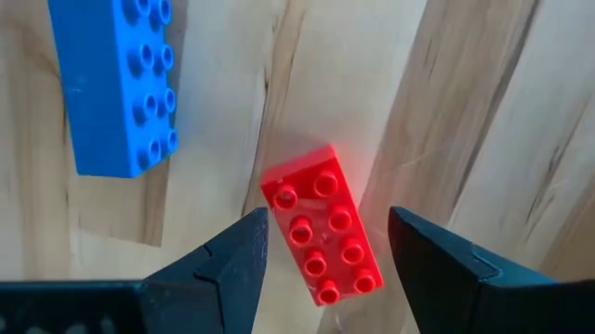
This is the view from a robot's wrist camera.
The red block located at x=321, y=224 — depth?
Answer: 12.2 centimeters.
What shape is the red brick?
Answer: It is a rectangular block with round studs on top.
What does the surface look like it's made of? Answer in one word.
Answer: Wood
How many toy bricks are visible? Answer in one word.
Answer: Two
